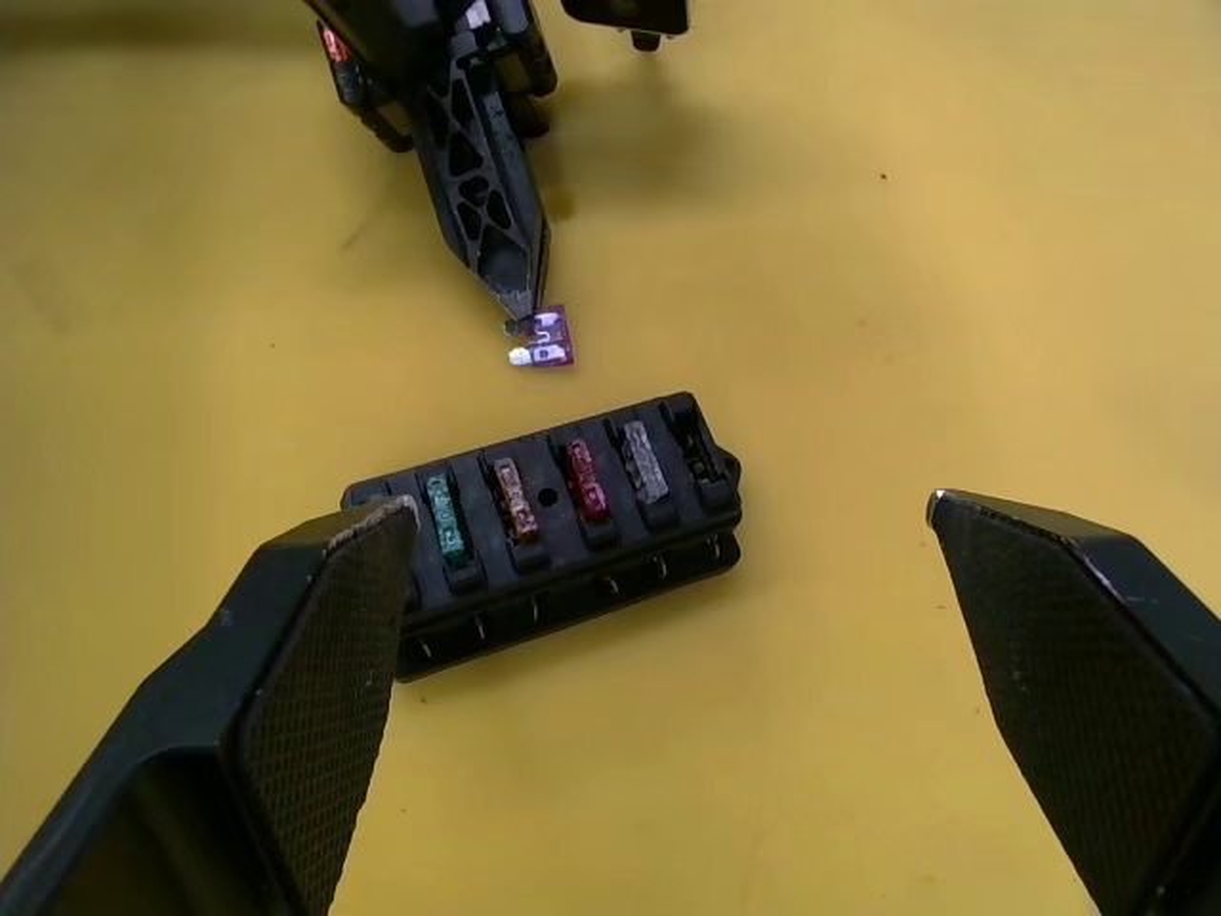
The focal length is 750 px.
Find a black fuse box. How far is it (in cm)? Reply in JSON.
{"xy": [613, 516], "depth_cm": 18.4}
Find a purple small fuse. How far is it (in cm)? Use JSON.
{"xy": [544, 348], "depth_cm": 21.9}
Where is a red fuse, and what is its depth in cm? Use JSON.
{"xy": [582, 476], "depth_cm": 18.5}
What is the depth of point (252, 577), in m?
0.072
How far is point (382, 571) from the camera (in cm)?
9.0
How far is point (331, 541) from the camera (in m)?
0.078
